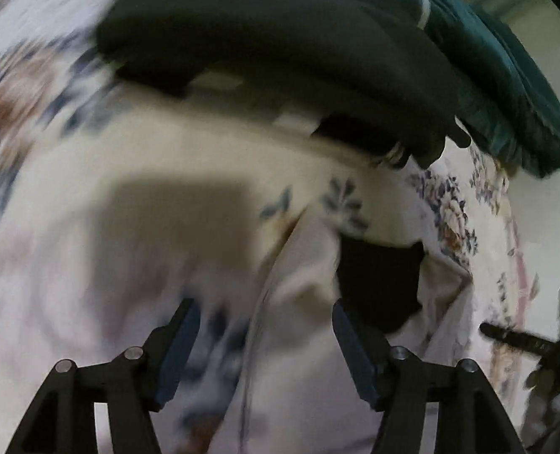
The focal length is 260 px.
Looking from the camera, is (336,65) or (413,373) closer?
(413,373)

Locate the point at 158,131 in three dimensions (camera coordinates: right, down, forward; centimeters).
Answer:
(-9.0, -7.3, 16.9)

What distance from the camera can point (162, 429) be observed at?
11.5 centimetres

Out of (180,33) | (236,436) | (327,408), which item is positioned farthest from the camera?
(327,408)

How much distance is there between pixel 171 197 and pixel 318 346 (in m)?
0.149

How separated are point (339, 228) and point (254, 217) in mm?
80

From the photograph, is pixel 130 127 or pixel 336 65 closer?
pixel 336 65

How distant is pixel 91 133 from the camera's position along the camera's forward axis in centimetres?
14.2

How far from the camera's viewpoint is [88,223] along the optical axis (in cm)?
13.1

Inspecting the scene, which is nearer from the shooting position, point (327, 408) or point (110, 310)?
point (110, 310)

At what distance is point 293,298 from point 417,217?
215 millimetres

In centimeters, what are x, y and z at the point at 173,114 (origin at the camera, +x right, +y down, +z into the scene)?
(-8.2, -8.9, 17.7)

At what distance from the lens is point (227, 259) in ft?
0.563

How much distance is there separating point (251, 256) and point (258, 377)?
3.38 inches

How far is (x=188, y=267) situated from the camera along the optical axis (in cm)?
15.8

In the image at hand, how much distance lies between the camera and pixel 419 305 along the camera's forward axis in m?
0.256

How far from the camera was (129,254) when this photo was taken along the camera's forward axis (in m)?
0.140

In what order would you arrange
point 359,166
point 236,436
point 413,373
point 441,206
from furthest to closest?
point 441,206 > point 359,166 > point 236,436 > point 413,373

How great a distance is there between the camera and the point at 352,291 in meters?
0.214

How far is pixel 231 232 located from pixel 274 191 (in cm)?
5.1

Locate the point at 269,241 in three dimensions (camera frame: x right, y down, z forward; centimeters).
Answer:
(-0.8, 1.1, 19.1)

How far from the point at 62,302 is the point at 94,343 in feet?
0.105

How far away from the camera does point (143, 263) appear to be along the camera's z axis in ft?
0.471
